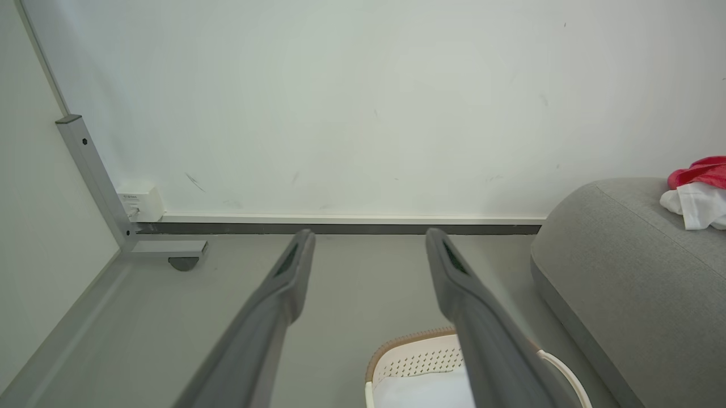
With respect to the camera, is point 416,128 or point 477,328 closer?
point 477,328

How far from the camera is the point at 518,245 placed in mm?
891

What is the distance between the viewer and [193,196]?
746 mm

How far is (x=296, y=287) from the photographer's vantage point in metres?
0.086

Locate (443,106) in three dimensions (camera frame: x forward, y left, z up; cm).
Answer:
(67.2, -19.5, 27.2)

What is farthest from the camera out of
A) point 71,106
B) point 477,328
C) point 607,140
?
point 607,140

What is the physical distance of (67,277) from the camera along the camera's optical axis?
48.4cm

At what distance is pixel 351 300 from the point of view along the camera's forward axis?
26.17 inches

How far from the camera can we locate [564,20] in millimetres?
584

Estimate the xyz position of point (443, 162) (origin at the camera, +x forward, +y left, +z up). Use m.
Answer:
(0.758, -0.217, 0.150)

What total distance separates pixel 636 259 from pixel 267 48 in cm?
79.3

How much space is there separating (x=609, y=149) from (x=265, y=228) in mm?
1034

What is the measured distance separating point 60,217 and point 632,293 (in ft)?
3.291

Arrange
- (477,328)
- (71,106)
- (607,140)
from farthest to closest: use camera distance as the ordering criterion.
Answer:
(607,140)
(71,106)
(477,328)

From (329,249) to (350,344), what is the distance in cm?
29.6

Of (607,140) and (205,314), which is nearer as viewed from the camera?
(205,314)

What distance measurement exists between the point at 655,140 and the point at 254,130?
1.129 metres

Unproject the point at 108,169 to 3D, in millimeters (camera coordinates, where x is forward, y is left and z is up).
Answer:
(677, 654, 121)

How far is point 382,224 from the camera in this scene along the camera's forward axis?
0.853m

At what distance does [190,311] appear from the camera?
605mm

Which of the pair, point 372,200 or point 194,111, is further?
point 372,200

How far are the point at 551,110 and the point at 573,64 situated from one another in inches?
4.38

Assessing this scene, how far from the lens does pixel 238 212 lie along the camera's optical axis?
0.786m
